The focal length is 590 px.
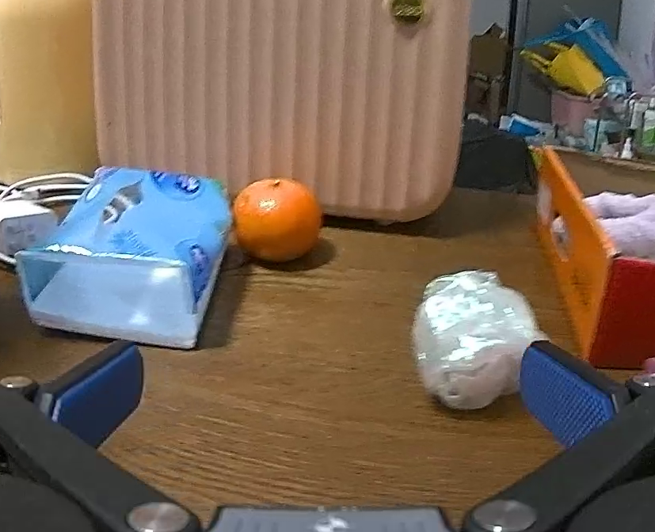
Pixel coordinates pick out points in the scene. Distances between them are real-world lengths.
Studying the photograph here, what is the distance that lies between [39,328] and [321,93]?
0.850ft

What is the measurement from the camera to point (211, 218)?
36.3 centimetres

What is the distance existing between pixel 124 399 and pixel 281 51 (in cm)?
34.7

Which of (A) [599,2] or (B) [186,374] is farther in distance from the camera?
(A) [599,2]

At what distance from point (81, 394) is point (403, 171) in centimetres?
36.7

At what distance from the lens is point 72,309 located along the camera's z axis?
31.2cm

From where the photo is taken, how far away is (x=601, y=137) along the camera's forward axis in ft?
6.903

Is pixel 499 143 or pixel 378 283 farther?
pixel 499 143

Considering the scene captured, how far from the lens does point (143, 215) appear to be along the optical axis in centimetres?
33.3

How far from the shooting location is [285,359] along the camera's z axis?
0.320m

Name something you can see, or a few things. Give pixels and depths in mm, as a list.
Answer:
- brown wooden table (306, 409): 285 mm
- orange fruit (276, 219): 398 mm
- ribbed pink hard-shell case (282, 69): 424 mm

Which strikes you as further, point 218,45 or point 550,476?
point 218,45

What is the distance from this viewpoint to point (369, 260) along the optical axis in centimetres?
43.1

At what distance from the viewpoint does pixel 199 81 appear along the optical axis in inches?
17.20

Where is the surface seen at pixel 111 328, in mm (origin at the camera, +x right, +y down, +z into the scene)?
(-121, 37, 316)

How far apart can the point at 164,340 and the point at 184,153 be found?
0.660ft

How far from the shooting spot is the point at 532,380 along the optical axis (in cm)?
13.2

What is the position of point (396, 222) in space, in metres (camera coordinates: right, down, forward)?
(0.058, -0.036, 0.493)
